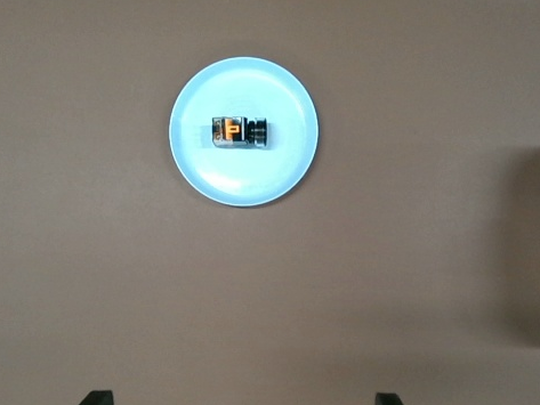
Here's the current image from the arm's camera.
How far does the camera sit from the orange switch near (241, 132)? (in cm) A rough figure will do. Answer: It's roughly 53 cm from the lens.
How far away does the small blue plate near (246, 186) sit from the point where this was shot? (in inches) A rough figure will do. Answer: Somewhere near 22 in.
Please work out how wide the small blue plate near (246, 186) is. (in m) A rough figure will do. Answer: Somewhere near 0.19 m.
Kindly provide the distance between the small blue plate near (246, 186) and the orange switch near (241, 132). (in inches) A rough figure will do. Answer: My estimate is 3 in.
